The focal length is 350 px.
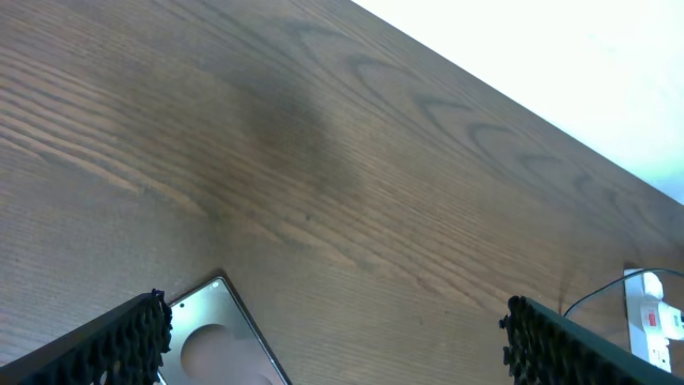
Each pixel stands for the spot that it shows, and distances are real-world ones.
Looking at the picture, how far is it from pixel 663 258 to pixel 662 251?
0.013 metres

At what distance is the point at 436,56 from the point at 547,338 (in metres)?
0.516

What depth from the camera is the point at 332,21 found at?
45.5 centimetres

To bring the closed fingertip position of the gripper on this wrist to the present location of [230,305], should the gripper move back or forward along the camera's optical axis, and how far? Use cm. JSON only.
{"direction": "forward", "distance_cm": 20.7}

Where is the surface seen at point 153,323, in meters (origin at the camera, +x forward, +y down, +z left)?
(0.089, 0.034, 0.050)

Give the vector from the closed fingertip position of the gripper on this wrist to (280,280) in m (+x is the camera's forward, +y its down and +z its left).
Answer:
(0.243, 0.051, 0.061)

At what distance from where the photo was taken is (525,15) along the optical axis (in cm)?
44.6

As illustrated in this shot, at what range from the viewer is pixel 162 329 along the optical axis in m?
0.095

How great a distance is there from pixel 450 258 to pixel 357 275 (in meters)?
0.133

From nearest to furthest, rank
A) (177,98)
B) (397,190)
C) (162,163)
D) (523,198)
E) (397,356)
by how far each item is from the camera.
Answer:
(162,163) → (177,98) → (397,356) → (397,190) → (523,198)

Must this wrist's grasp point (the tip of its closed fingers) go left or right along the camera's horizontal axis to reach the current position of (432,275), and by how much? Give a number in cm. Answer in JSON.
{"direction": "right", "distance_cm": 10.6}

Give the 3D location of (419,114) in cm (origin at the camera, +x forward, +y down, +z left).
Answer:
(47.7, -10.7, -10.3)

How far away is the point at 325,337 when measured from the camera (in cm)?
34.2

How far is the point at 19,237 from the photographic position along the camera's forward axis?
26.2cm

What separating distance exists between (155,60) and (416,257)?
35.0 centimetres

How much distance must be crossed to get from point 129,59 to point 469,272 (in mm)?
446

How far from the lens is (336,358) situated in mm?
341

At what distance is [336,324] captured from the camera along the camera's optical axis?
1.148 ft

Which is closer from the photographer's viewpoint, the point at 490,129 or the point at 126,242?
the point at 126,242

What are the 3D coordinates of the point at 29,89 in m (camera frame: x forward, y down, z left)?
(0.291, -0.088, 0.266)

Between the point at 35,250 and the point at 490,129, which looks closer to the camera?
the point at 35,250

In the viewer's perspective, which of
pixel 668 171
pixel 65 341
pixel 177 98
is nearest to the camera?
pixel 65 341

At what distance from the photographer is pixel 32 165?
277mm

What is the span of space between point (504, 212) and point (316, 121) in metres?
0.301

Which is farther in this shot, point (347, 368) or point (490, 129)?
point (490, 129)

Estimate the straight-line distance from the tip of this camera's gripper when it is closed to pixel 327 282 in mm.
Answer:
270

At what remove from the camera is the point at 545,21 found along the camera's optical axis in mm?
448
